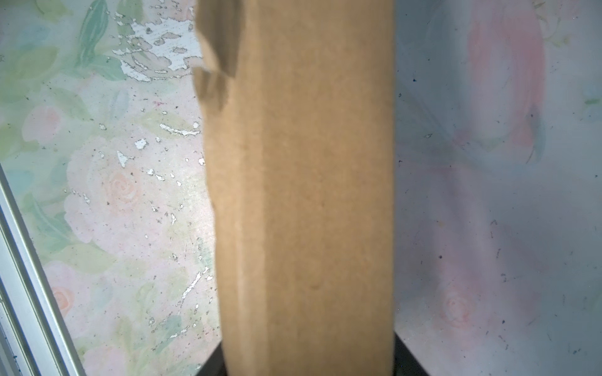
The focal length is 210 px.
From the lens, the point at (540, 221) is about 22.0 centimetres away.
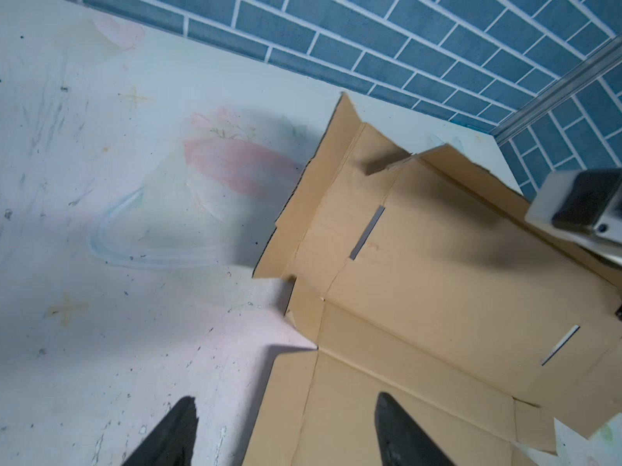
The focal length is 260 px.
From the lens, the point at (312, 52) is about 46.1 centimetres away.
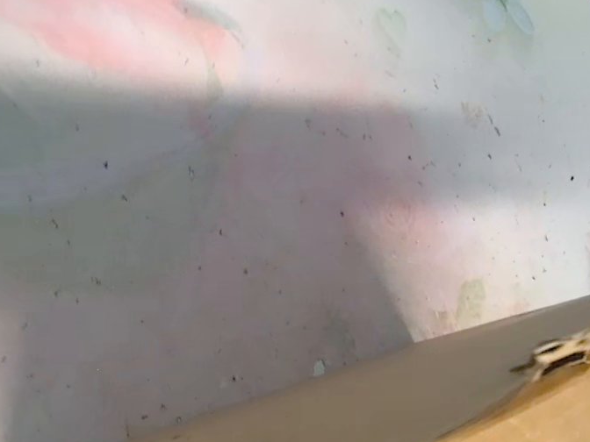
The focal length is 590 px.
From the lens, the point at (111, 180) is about 31.9 centimetres away.
